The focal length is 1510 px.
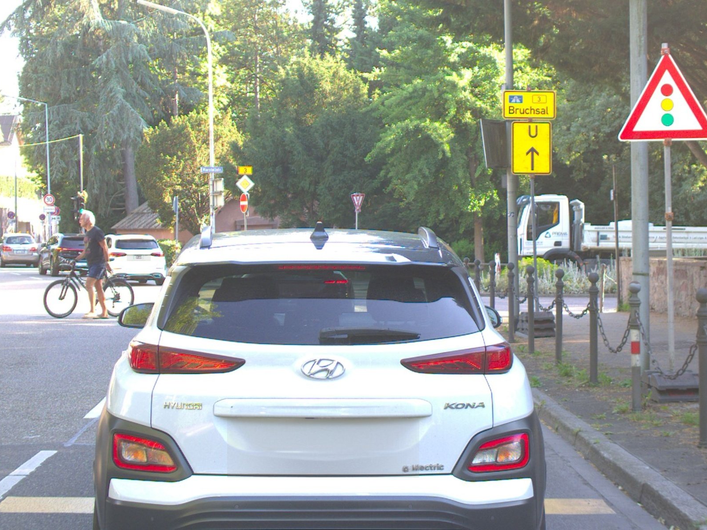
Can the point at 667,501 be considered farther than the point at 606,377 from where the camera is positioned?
No

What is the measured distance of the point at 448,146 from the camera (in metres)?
57.4

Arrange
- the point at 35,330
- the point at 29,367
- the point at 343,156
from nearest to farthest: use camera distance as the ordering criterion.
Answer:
the point at 29,367
the point at 35,330
the point at 343,156

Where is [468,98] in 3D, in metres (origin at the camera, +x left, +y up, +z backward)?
(-4.21, 6.07, -55.70)

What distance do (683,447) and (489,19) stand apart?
50.0 feet

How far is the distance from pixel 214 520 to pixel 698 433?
6.39m

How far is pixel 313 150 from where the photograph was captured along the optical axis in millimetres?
59412

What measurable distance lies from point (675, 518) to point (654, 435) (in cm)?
269

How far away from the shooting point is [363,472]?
5.43 metres

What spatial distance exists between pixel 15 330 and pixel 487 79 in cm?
3749

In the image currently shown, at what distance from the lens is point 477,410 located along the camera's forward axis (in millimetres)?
5498

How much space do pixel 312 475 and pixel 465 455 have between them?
1.84 feet

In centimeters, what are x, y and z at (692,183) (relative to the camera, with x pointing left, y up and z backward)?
(-1225, 293, -5494)

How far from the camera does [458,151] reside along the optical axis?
5785 centimetres

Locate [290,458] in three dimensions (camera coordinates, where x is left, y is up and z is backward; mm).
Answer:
(227, -698, -5493)

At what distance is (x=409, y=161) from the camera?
59.2 meters

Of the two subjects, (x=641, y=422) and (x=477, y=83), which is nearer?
(x=641, y=422)

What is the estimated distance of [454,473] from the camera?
18.0ft

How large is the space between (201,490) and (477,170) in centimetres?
5275

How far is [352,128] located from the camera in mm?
59160

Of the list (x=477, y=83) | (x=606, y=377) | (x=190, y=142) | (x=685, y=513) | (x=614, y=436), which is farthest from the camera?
(x=190, y=142)

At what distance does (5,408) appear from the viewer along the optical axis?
1330 cm

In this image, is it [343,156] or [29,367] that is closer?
[29,367]
